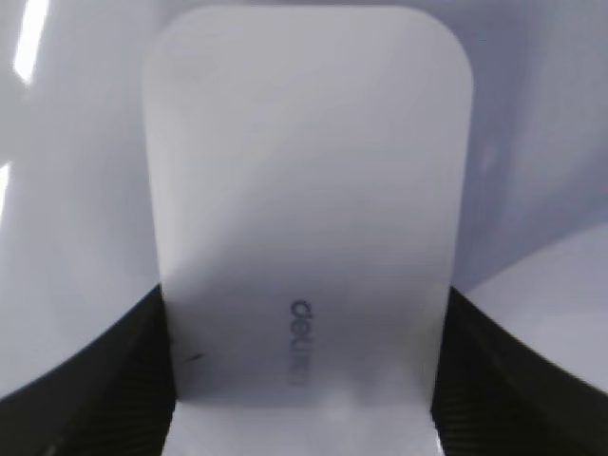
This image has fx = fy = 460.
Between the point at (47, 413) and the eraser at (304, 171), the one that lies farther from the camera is the eraser at (304, 171).
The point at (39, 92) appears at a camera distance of 4.4 inches.
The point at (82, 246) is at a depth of 5.1 inches.
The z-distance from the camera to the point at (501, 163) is 4.3 inches.
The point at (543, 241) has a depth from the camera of 4.6 inches.
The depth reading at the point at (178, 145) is 3.7 inches.
